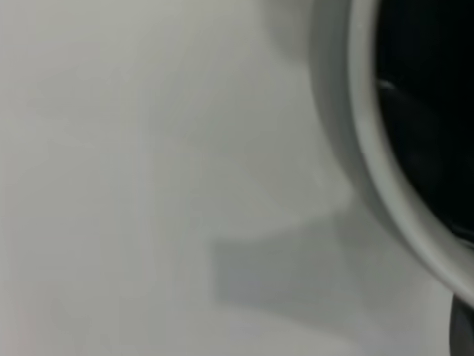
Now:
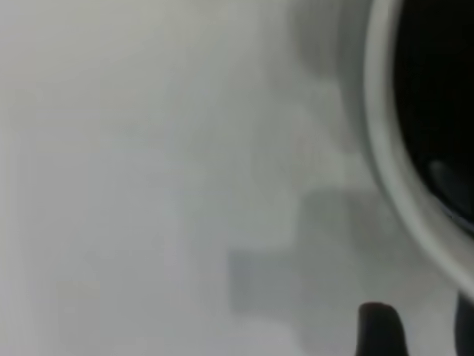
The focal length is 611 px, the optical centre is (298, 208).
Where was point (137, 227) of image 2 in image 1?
[131, 10]
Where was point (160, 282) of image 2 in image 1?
[162, 77]
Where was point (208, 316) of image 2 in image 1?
[218, 113]
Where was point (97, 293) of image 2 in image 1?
[92, 97]
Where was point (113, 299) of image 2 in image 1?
[111, 102]
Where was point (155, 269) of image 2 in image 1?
[155, 61]
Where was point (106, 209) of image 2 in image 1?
out of view
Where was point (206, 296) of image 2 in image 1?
[214, 89]
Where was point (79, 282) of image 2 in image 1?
[71, 86]
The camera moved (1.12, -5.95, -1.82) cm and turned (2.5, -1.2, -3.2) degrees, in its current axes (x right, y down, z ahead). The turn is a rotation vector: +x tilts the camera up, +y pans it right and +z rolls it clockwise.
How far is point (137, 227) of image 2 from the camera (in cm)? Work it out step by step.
Match in image 1: (131, 10)
Lens distortion: small
With the camera's turn undone = (131, 10) rotated by (-2.5, 1.2, 3.2) degrees = (157, 32)
Shift in y = 32 - 227 = -195 px
Pixels from centre = 32 - 208 = -176 px
Depth = (focal length * move down - pixels from centre * move ahead) / shift = (611 * (-5.95) - (-176) * (-1.82)) / (-195) = (-3635.45 - 320.32) / (-195) = -3955.77 / (-195) = 20.3 cm
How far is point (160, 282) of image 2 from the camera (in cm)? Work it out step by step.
Match in image 1: (162, 77)
Lens distortion: small
With the camera's turn undone = (162, 77) rotated by (-2.5, 1.2, 3.2) degrees = (183, 98)
Shift in y = 98 - 282 = -184 px
Pixels from centre = 98 - 208 = -110 px
Depth = (focal length * move down - pixels from centre * move ahead) / shift = (611 * (-5.95) - (-110) * (-1.82)) / (-184) = (-3635.45 - 200.2) / (-184) = -3835.65 / (-184) = 20.8 cm
